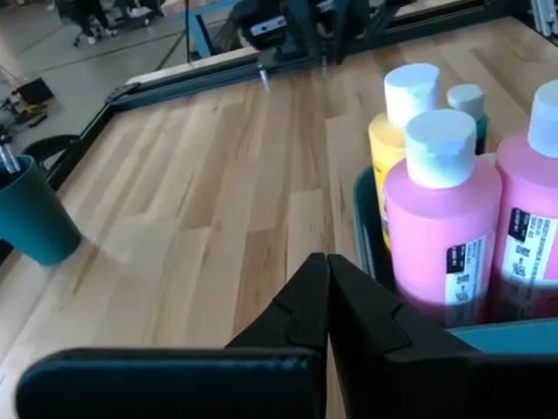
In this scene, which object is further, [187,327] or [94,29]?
[94,29]

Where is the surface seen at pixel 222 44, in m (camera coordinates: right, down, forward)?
(-0.287, -0.840, 1.934)

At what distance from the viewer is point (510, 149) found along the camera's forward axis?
162 millimetres

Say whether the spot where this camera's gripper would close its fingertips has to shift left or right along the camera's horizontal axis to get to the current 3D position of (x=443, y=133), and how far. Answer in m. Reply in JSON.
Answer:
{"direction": "right", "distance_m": 0.047}

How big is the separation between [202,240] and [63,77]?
447.1 centimetres

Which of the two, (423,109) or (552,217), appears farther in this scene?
(423,109)

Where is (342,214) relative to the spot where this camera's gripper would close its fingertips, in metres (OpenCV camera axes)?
(0.048, -0.015, 0.256)

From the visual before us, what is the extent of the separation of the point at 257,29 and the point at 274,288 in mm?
284

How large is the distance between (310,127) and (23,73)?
5233mm

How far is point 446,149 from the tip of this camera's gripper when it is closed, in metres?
0.068

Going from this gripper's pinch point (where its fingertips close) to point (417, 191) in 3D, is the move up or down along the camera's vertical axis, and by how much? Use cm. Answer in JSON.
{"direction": "up", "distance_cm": 2.8}

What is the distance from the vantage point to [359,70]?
0.593m

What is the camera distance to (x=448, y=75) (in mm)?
506

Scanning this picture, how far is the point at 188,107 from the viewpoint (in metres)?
0.671

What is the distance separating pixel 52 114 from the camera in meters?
3.280

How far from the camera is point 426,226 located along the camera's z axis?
0.154 meters

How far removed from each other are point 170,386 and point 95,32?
560.8 centimetres

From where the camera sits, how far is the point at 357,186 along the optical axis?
265 millimetres

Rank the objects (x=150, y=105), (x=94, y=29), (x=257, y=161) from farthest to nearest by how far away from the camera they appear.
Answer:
(x=94, y=29) > (x=150, y=105) > (x=257, y=161)

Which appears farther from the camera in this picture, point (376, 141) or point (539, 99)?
point (376, 141)

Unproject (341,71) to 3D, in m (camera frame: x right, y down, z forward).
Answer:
(0.101, -0.223, 0.608)

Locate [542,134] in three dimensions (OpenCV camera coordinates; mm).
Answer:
(106, -30, 147)

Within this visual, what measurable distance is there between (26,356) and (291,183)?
0.992 ft

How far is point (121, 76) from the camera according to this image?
3513mm

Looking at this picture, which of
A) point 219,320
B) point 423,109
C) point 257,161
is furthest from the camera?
point 257,161

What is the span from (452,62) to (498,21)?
147 millimetres

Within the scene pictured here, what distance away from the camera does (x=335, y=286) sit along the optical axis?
3.35 inches
